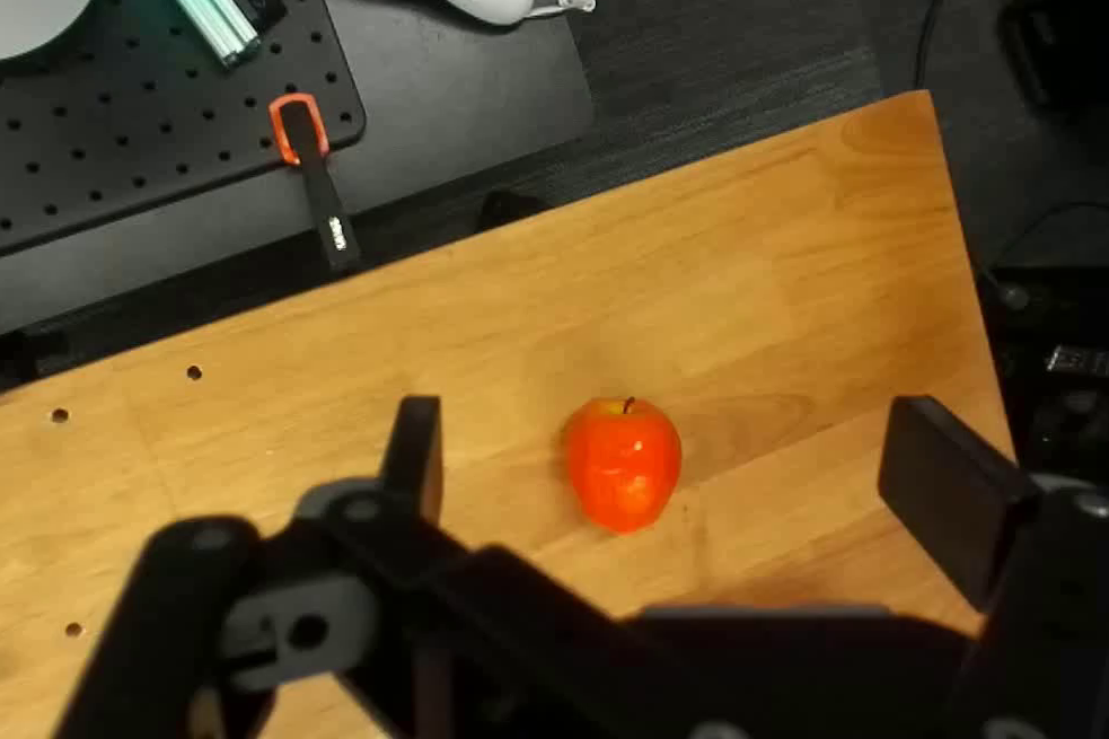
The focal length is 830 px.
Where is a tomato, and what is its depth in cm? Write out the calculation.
Pixel: (624, 469)
Opposite edges: (621, 398), (621, 534)
Size in the image = 534 - 398 = 136 px
True size: about 8.7 cm
Depth = focal length * true size / size in the image = 830 * 8.7 / 136 = 53.1 cm
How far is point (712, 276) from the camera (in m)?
0.58
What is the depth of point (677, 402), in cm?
58.4
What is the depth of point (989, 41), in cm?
150.4
